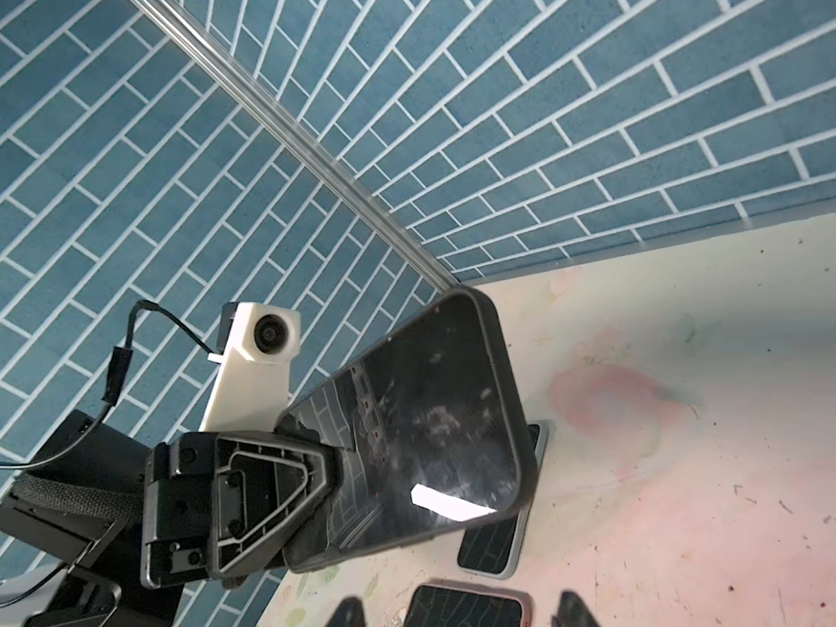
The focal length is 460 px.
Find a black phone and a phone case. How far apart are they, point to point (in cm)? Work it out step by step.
Black phone: at (420, 413), depth: about 17.5 cm
Phone case: at (437, 583), depth: about 48.2 cm
Gap across the image: about 20.2 cm
Depth gap = 48.2 - 17.5 = 30.7 cm
Distance = sqrt(gap across the image^2 + depth gap^2) = sqrt(20.2^2 + 30.7^2) = 36.7 cm
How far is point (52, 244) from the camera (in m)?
0.625
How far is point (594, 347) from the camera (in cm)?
51.5
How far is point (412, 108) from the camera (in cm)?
60.7
